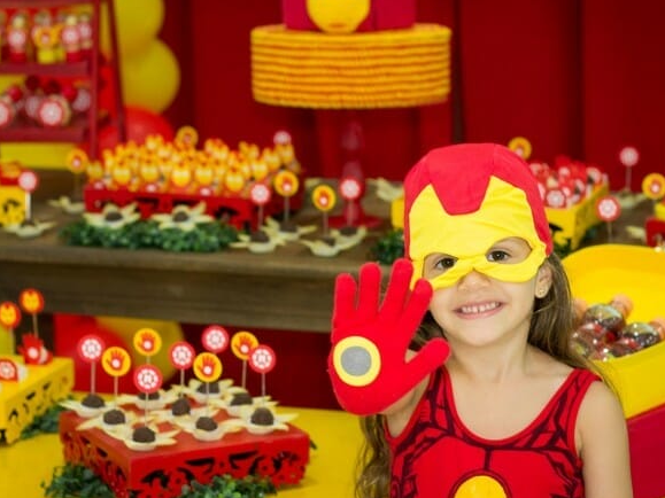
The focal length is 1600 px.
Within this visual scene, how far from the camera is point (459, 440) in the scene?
1841 millimetres

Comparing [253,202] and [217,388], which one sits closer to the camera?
[217,388]

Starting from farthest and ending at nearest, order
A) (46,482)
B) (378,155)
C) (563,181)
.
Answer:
(378,155) → (563,181) → (46,482)

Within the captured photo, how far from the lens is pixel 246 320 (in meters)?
3.31

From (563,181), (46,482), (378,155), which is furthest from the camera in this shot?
(378,155)

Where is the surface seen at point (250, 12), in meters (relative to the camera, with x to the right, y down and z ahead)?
(-0.21, -0.61, 4.15)

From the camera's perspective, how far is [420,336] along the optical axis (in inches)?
77.4

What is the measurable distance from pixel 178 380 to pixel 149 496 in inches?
85.3

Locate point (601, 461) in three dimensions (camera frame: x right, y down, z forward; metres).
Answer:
(0.31, 0.24, 1.82)

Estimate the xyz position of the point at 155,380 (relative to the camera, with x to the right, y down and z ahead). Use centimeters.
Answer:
(-26, 19, 231)

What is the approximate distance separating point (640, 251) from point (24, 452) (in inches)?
44.3

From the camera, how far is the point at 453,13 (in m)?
3.92

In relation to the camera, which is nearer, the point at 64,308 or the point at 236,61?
the point at 64,308

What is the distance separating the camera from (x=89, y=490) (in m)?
2.28

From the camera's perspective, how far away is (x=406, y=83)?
328 cm

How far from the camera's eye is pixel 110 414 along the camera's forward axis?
2344mm

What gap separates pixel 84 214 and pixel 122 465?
137 cm

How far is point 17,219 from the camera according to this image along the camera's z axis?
11.6 feet

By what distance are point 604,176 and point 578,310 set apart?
109 centimetres

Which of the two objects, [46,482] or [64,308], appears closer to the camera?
[46,482]

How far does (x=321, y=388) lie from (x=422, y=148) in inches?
29.9

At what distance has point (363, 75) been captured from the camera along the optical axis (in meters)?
3.24

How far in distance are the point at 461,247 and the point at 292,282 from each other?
1.49 meters
